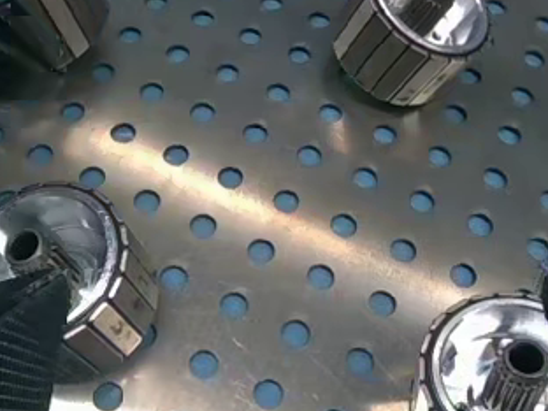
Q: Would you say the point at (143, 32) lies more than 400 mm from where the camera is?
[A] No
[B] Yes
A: [A] No
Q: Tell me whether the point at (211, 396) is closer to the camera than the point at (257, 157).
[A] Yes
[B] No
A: [A] Yes
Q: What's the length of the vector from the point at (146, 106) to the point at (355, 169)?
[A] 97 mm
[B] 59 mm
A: [B] 59 mm
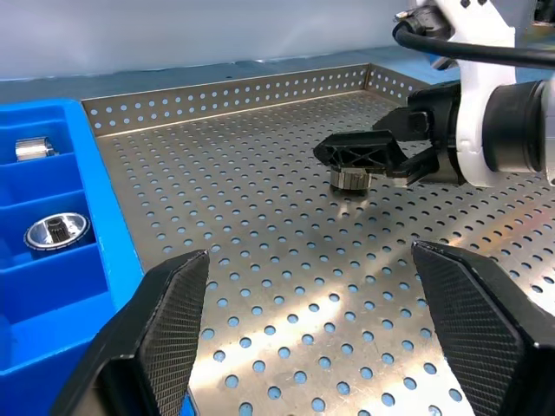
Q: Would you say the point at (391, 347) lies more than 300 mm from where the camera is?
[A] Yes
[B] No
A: [B] No
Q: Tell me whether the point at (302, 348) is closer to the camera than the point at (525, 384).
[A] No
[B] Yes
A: [A] No
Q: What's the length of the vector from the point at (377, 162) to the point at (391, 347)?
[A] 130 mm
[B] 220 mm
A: [A] 130 mm
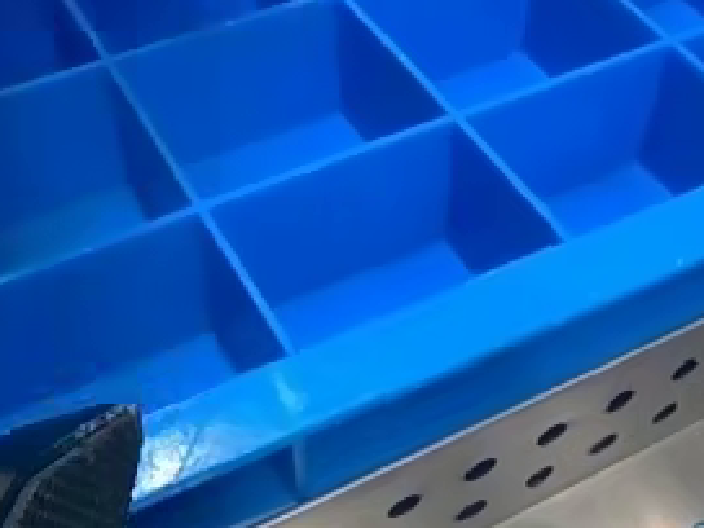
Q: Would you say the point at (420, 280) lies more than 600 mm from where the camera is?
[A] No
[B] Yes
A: [A] No
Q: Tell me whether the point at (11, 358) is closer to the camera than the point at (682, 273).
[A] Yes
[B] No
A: [B] No
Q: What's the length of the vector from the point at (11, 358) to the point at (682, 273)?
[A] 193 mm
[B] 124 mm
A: [B] 124 mm
